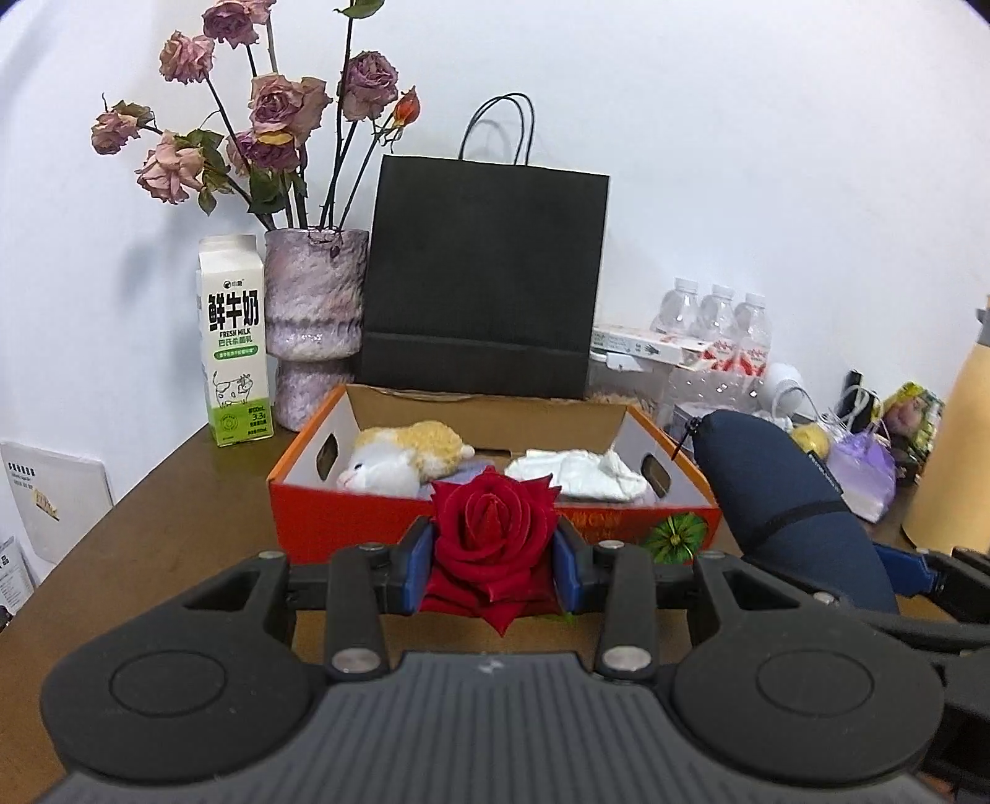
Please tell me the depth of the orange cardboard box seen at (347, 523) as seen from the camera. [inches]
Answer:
roughly 11.4 in
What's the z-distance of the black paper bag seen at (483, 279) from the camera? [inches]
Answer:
roughly 19.0 in
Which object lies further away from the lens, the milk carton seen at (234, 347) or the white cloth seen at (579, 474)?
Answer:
the milk carton
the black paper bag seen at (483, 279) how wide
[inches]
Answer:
roughly 9.8 in
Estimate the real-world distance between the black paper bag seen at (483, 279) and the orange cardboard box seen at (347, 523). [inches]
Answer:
roughly 11.9 in
